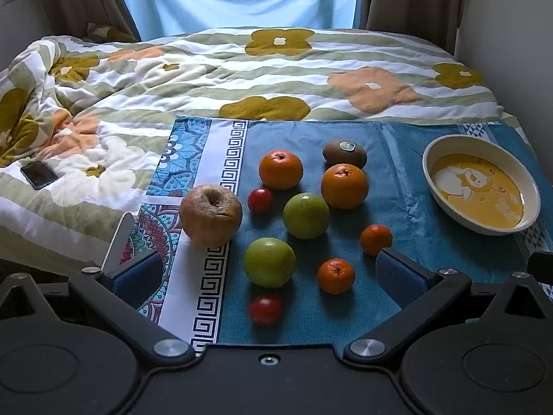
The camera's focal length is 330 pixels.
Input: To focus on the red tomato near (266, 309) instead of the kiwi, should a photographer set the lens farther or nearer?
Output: nearer
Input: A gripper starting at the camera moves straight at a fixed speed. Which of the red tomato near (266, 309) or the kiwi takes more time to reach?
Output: the kiwi
